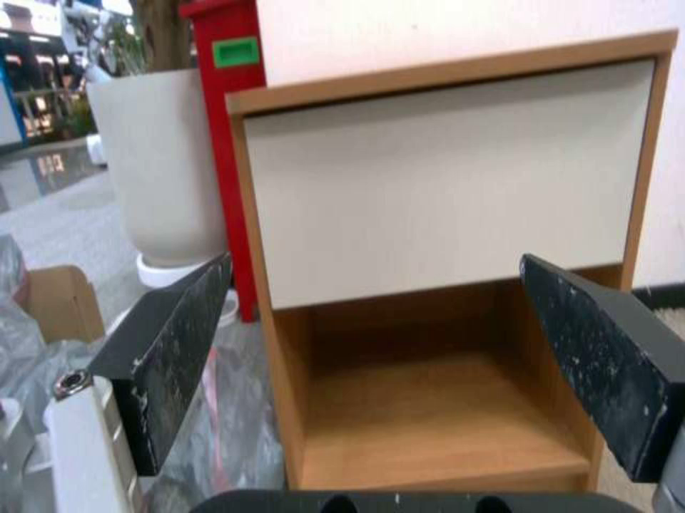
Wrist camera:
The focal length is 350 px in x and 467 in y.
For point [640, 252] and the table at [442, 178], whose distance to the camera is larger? Point [640, 252]
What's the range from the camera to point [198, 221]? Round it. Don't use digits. Ninety-four centimetres
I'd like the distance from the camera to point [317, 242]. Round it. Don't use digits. Thirty-four centimetres
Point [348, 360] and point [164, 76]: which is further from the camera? Point [164, 76]
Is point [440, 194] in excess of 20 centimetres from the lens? Yes
